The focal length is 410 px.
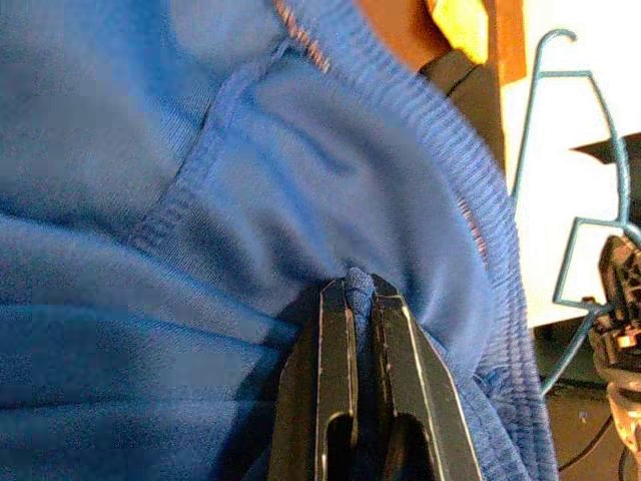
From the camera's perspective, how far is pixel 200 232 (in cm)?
8.8

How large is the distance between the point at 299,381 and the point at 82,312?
4.1 centimetres

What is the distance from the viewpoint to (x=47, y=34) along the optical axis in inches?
2.82

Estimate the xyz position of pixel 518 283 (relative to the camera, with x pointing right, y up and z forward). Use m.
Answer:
(0.064, -0.014, 0.134)

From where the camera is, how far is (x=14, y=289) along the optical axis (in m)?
0.070

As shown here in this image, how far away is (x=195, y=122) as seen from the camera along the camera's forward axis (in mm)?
91

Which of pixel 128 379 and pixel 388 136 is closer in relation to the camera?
pixel 128 379

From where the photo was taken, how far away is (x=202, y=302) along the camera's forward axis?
85 mm

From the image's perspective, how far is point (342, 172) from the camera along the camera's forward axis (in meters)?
0.108

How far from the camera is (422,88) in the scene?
0.401 ft

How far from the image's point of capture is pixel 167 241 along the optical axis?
8.6 centimetres

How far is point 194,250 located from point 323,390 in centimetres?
4.2

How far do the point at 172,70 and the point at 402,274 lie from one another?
7.3cm

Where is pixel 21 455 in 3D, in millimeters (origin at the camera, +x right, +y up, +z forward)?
(-50, -36, 68)

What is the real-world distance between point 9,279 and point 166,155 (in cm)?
3.6

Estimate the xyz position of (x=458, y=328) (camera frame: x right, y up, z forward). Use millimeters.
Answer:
(36, -24, 108)

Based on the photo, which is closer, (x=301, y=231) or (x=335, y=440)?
(x=335, y=440)

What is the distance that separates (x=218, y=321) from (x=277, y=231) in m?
0.024

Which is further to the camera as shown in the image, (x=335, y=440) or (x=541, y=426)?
(x=541, y=426)

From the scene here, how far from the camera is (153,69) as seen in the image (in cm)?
8.5

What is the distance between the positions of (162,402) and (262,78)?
7.8cm
